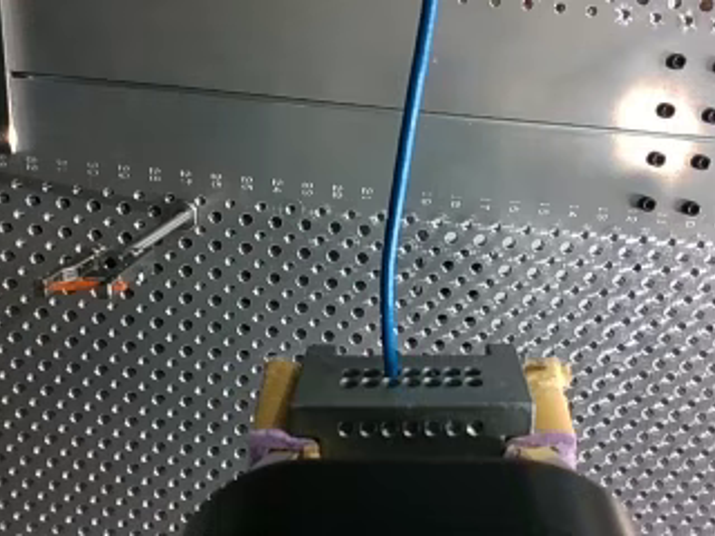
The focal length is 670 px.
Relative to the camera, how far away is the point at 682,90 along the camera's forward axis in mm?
423

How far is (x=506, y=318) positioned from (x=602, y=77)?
0.173 m

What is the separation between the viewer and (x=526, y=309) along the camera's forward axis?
0.471 meters

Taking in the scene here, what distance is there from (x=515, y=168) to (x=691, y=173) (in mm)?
118

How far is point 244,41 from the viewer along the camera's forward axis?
1.420 feet

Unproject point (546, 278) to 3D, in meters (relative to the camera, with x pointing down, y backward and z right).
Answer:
(0.007, -0.464, 0.132)

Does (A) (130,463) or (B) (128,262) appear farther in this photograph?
(A) (130,463)

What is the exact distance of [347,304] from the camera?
1.564 ft

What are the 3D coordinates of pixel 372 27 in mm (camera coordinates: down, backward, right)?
(-150, -426, 9)

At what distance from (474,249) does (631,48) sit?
16.1 centimetres

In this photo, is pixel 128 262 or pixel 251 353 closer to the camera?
pixel 128 262

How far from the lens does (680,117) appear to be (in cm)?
42.8

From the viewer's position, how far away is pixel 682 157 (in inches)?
17.11

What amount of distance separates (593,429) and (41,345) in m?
0.408

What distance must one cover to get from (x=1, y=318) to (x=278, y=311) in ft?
0.634

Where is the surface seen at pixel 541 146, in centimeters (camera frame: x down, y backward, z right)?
(-8.0, -43.9, 12.2)

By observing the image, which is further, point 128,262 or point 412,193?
point 412,193

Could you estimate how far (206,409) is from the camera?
50.3 centimetres

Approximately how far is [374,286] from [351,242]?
0.035 metres

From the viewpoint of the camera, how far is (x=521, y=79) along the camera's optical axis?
42.8cm

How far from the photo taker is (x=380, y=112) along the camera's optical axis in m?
0.440
